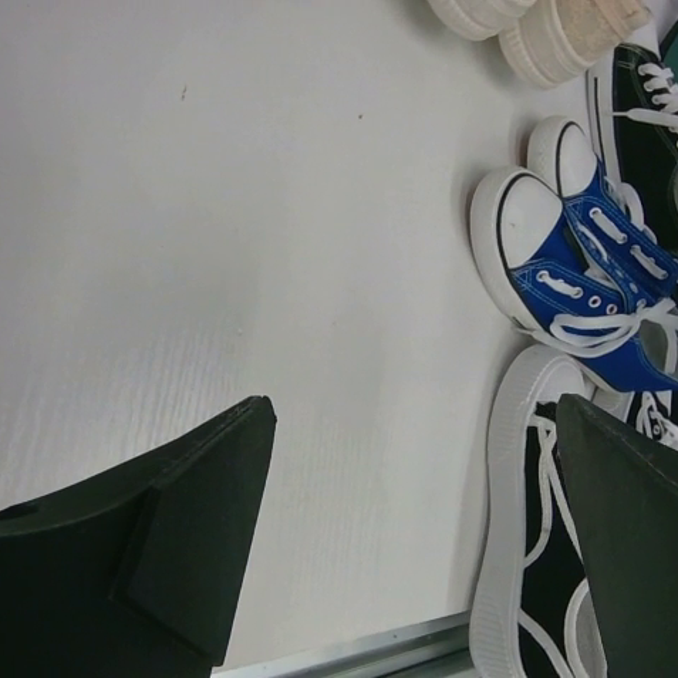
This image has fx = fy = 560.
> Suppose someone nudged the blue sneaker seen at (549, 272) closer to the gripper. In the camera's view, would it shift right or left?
left
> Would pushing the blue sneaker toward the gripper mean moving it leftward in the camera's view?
yes
